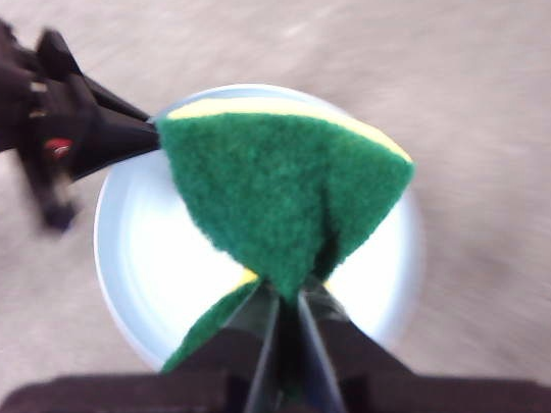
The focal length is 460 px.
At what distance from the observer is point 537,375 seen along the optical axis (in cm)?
29.6

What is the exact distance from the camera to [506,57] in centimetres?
41.6

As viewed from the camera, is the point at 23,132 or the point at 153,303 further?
the point at 153,303

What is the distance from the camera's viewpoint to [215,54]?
1.592 ft

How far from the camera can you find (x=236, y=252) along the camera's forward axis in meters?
0.136

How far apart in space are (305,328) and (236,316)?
0.051 feet

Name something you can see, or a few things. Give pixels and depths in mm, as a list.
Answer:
- plate (149, 250): 371 mm
- sponge (279, 187): 132 mm

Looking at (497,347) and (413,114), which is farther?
(413,114)

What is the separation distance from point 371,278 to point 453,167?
0.123m

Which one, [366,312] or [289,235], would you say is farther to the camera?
[366,312]

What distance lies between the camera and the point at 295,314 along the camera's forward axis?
114mm

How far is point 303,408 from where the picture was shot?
0.066 metres

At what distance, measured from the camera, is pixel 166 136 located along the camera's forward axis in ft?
0.462

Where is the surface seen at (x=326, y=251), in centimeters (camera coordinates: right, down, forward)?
(1.5, 1.3, 13.6)

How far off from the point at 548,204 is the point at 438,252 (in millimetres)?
93

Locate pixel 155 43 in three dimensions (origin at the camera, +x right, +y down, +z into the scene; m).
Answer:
(-0.131, -0.180, 0.508)

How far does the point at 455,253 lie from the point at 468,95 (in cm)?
15.3

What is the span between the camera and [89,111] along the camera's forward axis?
0.837 feet
